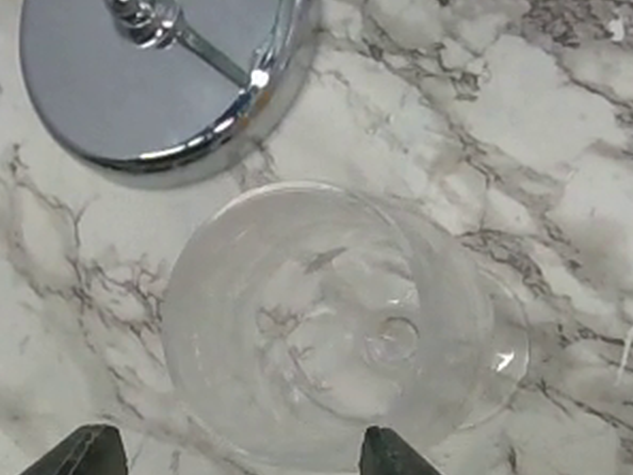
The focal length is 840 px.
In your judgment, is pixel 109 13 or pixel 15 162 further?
pixel 15 162

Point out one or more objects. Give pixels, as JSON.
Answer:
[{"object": "clear wine glass", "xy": [318, 322]}]

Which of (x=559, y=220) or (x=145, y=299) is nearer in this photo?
(x=559, y=220)

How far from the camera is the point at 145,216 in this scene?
0.387 m

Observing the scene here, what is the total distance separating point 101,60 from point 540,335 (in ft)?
0.735

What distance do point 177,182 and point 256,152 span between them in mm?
40

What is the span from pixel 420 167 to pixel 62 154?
0.576ft

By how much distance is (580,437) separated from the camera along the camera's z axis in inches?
12.32

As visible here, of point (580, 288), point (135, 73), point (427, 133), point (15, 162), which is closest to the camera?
point (580, 288)

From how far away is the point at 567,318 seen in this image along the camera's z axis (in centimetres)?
32.1

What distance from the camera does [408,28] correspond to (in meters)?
0.358

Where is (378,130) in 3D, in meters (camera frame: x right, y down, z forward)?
(0.025, -0.043, 0.356)

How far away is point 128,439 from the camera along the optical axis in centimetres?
37.3

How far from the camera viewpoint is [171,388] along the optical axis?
370 mm

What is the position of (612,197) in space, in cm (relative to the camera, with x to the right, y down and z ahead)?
(11.1, -1.5, 32.3)

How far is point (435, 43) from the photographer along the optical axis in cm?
35.4

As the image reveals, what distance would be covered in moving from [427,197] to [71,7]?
0.186 m

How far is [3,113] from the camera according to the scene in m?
0.421
